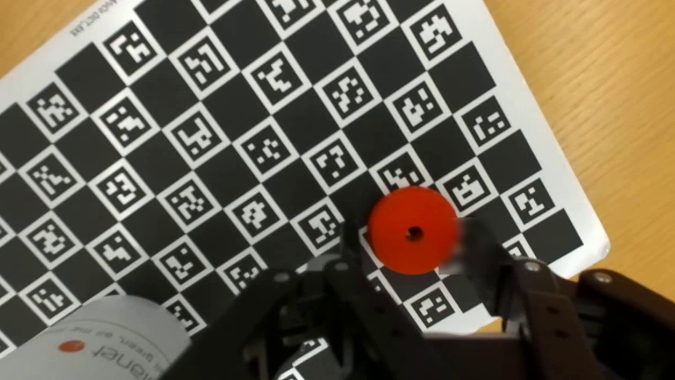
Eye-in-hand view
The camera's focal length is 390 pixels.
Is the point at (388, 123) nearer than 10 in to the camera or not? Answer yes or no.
yes

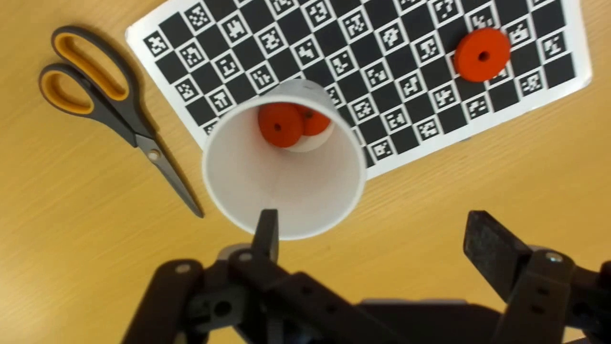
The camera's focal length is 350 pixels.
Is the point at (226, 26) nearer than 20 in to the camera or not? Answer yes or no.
yes

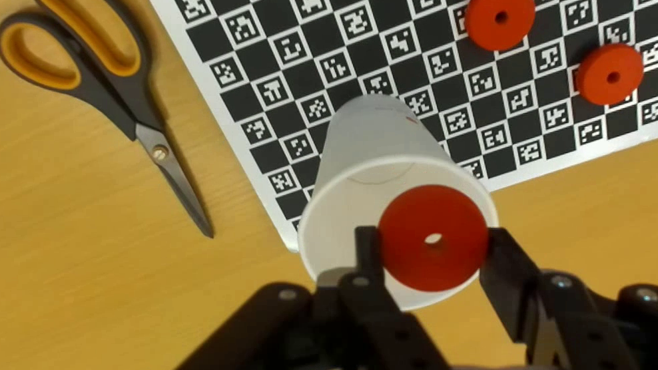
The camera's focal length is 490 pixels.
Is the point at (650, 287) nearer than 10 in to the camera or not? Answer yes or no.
yes

